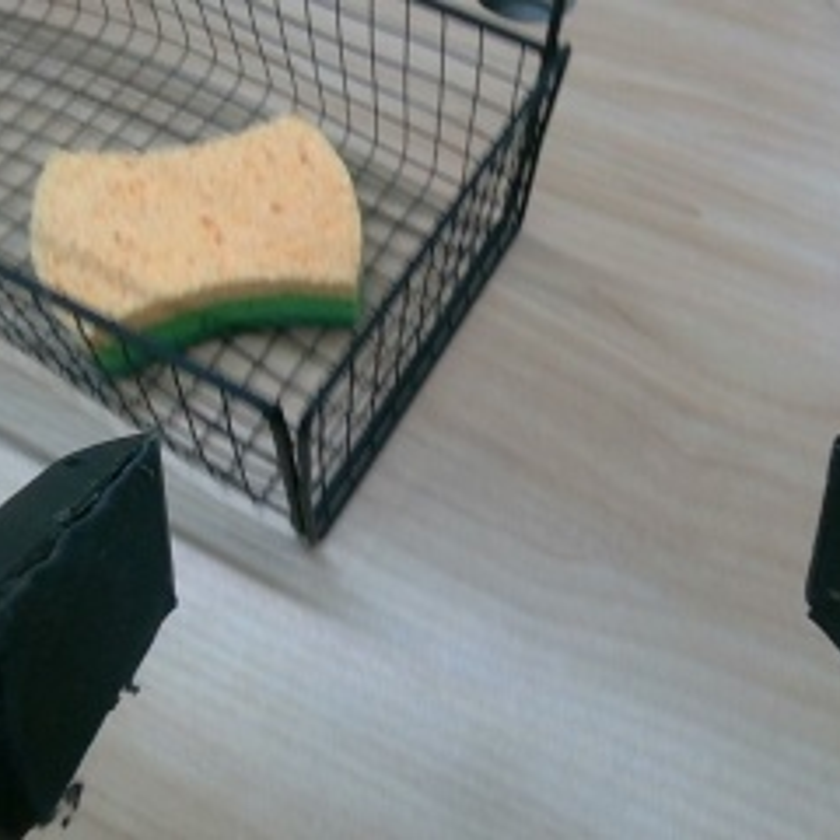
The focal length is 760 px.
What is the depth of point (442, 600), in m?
0.213
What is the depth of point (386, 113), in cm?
30.4
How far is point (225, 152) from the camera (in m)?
0.252
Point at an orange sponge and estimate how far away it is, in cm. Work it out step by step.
Location: (197, 218)
Edge pixels: (32, 258), (358, 216)
Apparent size = √((358 - 32)² + (258 - 216)²) = 329 px
True size ≈ 9.9 cm
Distance = focal length × true size / apparent size = 760 × 9.9 / 329 = 22.9 cm
